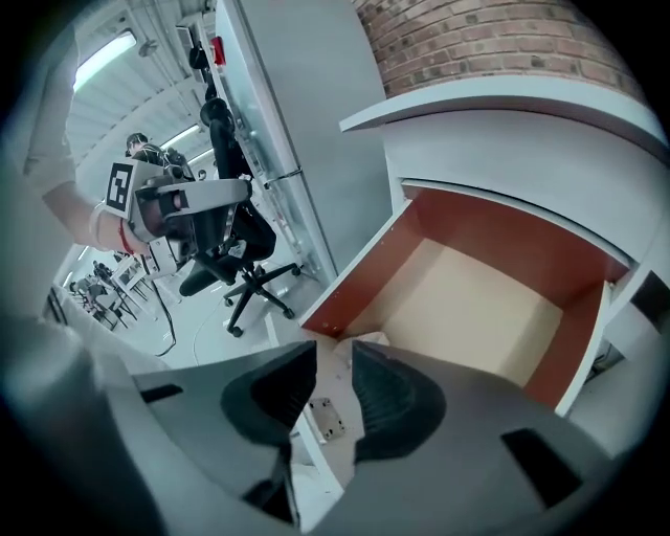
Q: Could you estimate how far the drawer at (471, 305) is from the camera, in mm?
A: Somewhere near 189 millimeters.
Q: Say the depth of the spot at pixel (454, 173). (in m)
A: The spot at pixel (454, 173) sits about 0.130 meters away.
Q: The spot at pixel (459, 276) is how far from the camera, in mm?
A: Maybe 217 millimeters.
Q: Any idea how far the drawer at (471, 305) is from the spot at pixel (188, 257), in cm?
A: Around 41.4 centimeters.
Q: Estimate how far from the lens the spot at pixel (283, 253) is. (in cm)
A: Close to 139.9 centimeters.
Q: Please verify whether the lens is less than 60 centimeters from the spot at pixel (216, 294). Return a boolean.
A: false
